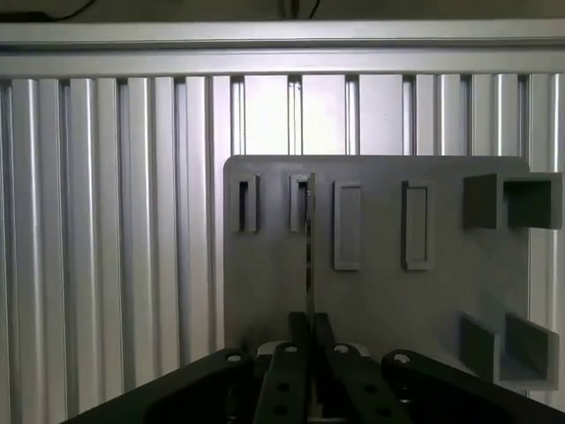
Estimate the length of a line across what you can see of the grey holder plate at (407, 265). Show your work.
Physical size ~ 20.7 cm
Edge pixels: (224, 267), (527, 273)
Apparent size = sqrt((527 - 224)**2 + (273 - 267)**2) = 303 px
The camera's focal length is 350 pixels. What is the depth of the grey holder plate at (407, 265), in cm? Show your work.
Depth = focal length * physical size / apparent size = 350 * 20.7 / 303 = 23.9 cm
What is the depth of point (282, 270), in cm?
23.2
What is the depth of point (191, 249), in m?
0.241
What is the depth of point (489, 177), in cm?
20.1
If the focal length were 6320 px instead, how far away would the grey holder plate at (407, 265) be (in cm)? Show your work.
Depth = focal length * physical size / apparent size = 6320 * 20.7 / 303 = 431.8 cm
